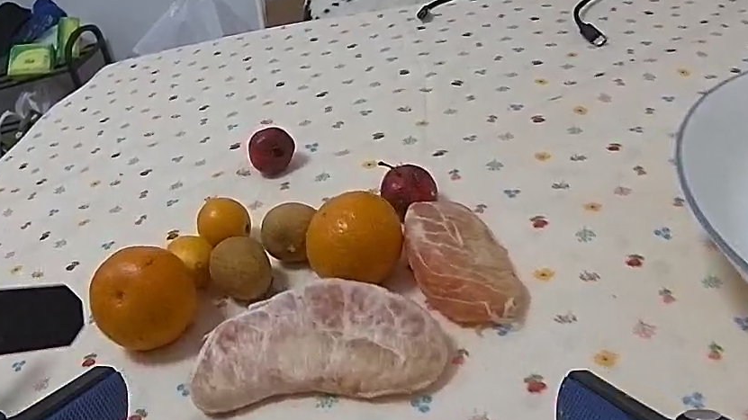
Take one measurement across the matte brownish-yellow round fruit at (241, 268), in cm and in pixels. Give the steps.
Actual size ≈ 2.5 cm
Opposite edges: (210, 268), (271, 268)
Apparent size = 271 − 210 = 61 px
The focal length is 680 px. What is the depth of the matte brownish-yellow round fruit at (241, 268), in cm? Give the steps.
Distance from the camera = focal length × actual size / apparent size = 680 × 2.5 / 61 = 27.9 cm
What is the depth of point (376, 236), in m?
0.25
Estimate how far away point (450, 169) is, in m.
0.33
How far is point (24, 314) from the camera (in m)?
0.18
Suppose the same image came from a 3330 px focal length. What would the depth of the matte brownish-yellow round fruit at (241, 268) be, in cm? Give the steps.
Distance from the camera = focal length × actual size / apparent size = 3330 × 2.5 / 61 = 136.5 cm
